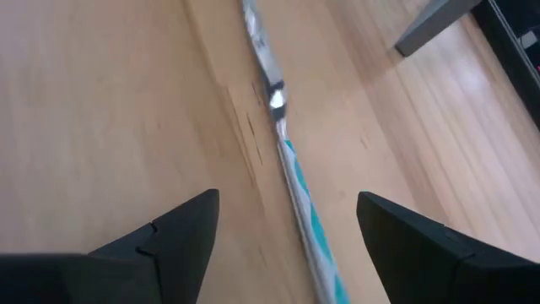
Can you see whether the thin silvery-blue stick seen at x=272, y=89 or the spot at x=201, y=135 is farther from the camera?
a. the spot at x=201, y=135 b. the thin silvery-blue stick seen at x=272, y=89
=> b
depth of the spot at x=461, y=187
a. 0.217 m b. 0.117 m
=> a
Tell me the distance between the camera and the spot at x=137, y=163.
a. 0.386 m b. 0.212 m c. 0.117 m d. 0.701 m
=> c
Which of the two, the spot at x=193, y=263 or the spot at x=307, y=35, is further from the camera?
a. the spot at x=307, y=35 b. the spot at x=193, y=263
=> a
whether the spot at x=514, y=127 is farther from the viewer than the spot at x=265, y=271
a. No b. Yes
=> b
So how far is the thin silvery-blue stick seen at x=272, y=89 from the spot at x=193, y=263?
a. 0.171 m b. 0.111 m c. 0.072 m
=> b
